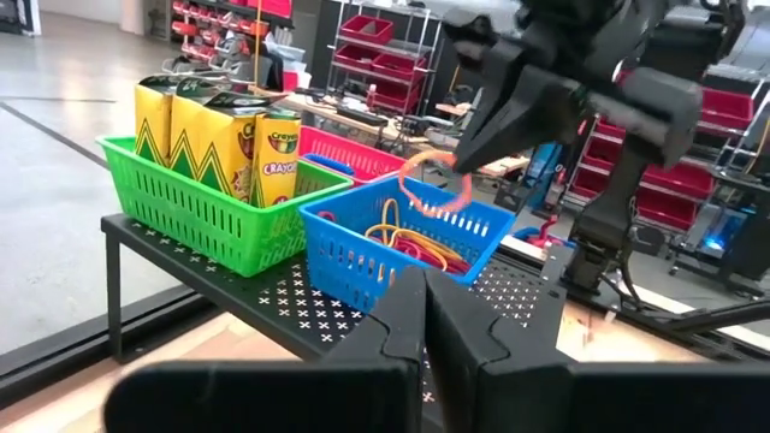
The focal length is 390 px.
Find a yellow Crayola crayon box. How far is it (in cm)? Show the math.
Position in the image: (277, 150)
Edges: (254, 157), (296, 160)
Span in pixels = √((296 - 254)² + (160 - 157)²) = 42 px
Actual span ≈ 3.0 cm
Distance = focal length · actual span / span in pixels = 390 · 3.0 / 42 = 27.9 cm
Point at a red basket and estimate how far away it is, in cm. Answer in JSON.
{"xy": [369, 29], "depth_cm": 469.9}
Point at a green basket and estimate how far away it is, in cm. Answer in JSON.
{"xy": [247, 236], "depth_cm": 23.5}
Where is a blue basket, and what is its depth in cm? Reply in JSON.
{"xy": [354, 265], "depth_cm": 23.3}
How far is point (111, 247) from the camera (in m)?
0.290
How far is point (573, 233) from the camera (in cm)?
61.6
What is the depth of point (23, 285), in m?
1.513
